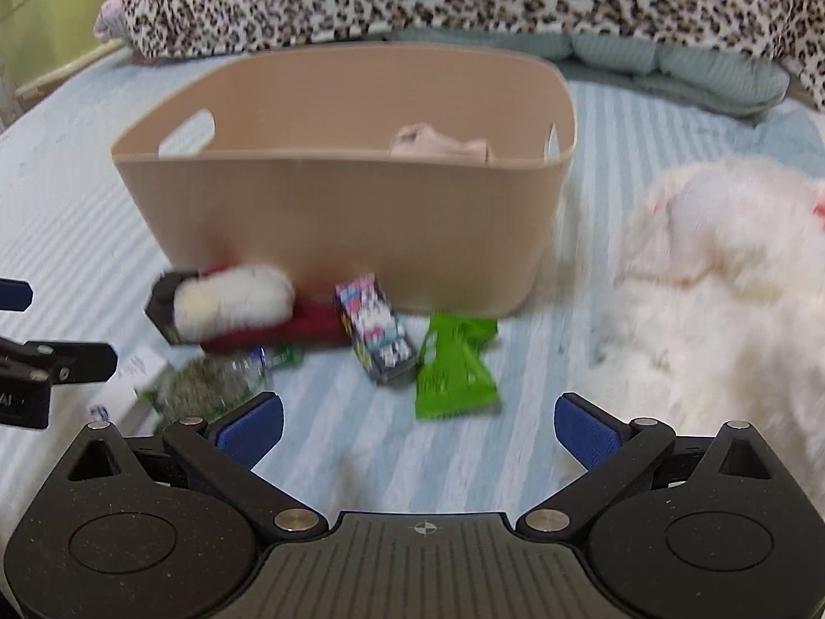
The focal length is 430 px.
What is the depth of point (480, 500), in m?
0.183
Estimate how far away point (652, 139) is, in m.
0.420
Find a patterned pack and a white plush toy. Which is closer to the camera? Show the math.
Patterned pack: at (379, 328), depth ≈ 21.3 cm
White plush toy: at (739, 309), depth ≈ 14.4 cm
Comparison: 14.4 < 21.3
Answer: white plush toy
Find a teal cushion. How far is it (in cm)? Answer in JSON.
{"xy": [682, 64], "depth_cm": 48.0}
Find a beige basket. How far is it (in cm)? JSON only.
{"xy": [336, 217], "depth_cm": 20.4}
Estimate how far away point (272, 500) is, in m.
0.062
